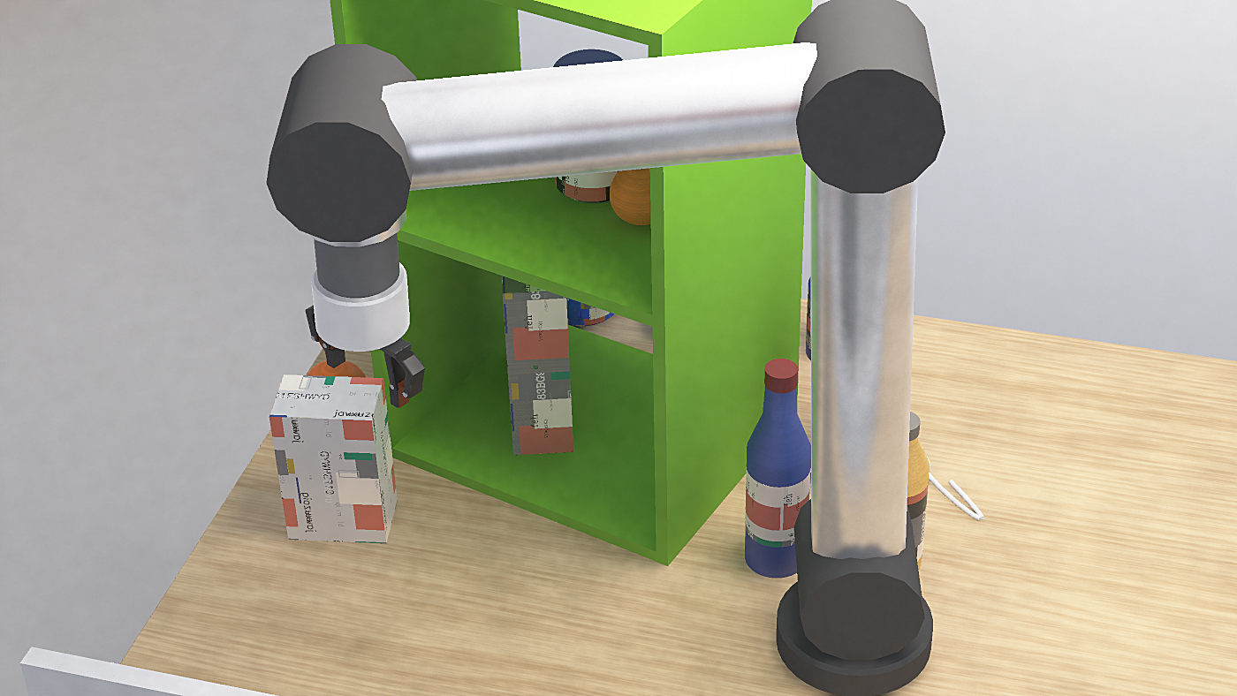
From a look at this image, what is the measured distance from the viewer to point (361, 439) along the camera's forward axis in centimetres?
200.9

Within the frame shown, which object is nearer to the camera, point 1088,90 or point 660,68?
point 660,68

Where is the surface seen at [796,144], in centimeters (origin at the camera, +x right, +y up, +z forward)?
(13.4, 15.3, 159.6)

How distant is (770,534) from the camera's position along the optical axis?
200.5 centimetres

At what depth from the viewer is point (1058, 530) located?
2.083m

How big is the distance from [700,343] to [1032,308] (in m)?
0.907

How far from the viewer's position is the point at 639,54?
2.675 meters

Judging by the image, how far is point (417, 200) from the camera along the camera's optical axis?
6.686ft

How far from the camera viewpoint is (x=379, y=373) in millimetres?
2129

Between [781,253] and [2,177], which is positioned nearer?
[781,253]

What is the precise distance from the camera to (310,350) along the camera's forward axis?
3678 millimetres

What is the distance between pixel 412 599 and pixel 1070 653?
617mm

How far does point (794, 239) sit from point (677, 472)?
265 millimetres

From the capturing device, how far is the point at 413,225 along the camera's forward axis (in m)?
2.003

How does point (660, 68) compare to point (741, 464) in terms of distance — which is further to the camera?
point (741, 464)

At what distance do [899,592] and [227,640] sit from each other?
2.063ft

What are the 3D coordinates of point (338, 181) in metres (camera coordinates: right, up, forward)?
(-0.210, 0.125, 1.598)

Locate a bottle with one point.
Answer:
(776, 475)
